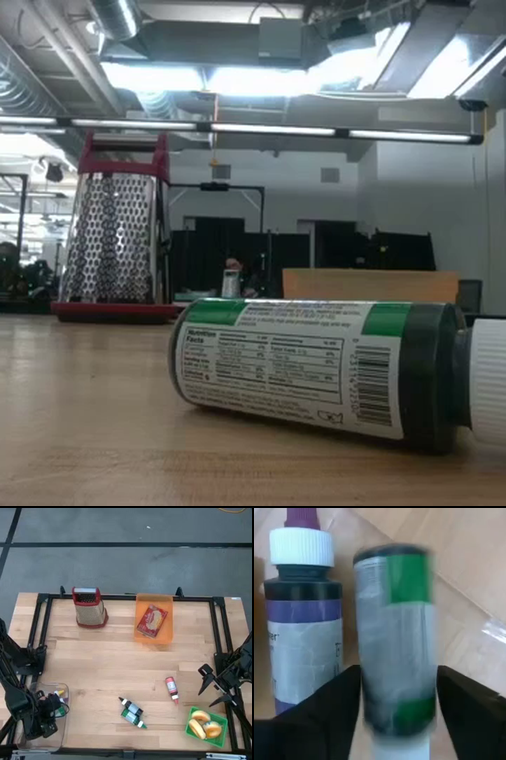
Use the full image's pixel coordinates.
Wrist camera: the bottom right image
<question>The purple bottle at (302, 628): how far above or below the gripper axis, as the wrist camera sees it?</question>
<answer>Up by 1.1 inches.</answer>
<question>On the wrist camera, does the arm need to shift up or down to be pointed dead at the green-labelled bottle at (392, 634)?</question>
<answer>Up.</answer>
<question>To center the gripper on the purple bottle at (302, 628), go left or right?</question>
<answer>Left.</answer>
